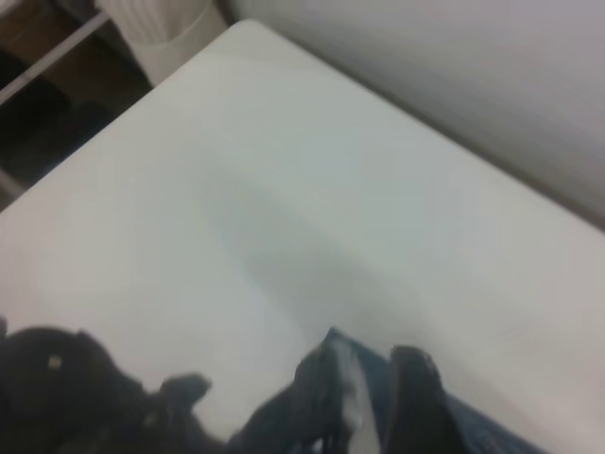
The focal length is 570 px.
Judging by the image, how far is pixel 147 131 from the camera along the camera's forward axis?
738 mm

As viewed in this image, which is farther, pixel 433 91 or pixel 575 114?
pixel 433 91

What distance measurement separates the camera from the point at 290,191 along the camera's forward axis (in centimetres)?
61.7

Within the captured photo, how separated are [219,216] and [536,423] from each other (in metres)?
0.363

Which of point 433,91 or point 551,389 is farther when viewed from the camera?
point 433,91

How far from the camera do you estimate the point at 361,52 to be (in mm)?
701

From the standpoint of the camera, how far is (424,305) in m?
0.506

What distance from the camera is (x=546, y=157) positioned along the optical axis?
565mm

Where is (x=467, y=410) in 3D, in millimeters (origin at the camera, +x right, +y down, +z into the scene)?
(132, 139, 452)

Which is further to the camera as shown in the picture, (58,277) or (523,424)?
(58,277)

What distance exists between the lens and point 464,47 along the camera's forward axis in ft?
1.784

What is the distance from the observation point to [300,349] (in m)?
0.514

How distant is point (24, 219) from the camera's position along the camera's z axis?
728mm

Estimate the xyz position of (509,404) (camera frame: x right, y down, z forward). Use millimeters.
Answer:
(162, 132, 444)

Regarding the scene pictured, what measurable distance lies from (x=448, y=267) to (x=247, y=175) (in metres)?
0.249

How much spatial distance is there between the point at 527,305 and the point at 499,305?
2.2 cm

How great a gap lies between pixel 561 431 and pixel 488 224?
19.1cm
